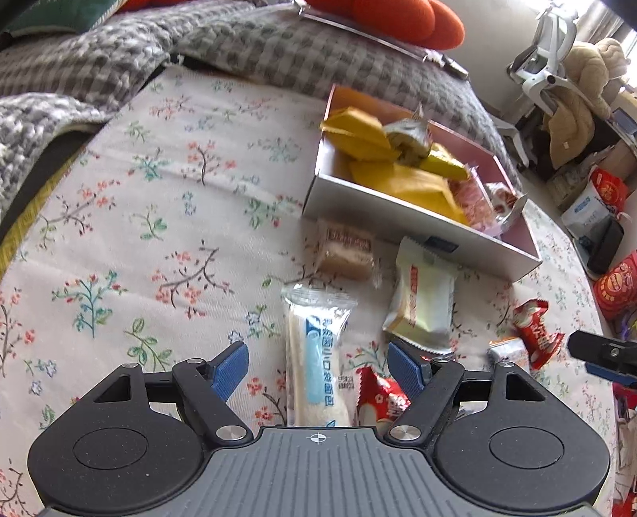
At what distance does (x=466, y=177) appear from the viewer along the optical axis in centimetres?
28.2

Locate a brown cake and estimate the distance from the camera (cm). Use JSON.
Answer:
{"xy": [346, 254], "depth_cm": 20.8}

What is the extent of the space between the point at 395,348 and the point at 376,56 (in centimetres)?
42.7

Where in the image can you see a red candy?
[380,397]

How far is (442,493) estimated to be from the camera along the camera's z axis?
4.0 cm

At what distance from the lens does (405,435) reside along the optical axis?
0.059 meters

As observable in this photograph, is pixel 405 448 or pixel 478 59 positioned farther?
pixel 478 59

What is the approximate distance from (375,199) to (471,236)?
9.4 centimetres

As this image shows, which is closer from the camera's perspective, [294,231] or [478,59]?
[294,231]

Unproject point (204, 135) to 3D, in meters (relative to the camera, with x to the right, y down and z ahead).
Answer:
(-0.112, -0.136, 0.252)

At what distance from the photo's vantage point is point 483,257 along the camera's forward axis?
9.90 inches

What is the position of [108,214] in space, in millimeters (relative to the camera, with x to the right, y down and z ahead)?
(-160, -46, 181)

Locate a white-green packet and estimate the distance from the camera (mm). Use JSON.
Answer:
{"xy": [422, 302], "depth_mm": 219}

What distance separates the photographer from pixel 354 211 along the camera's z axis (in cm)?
22.5

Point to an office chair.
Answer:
(545, 59)

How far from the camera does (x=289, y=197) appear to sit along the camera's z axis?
24.5cm

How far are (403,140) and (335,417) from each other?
0.804 ft

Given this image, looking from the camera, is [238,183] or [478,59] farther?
[478,59]

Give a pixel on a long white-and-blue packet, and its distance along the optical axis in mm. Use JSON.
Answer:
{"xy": [314, 358], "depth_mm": 164}

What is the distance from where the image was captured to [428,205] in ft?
0.802

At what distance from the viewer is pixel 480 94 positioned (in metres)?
1.757
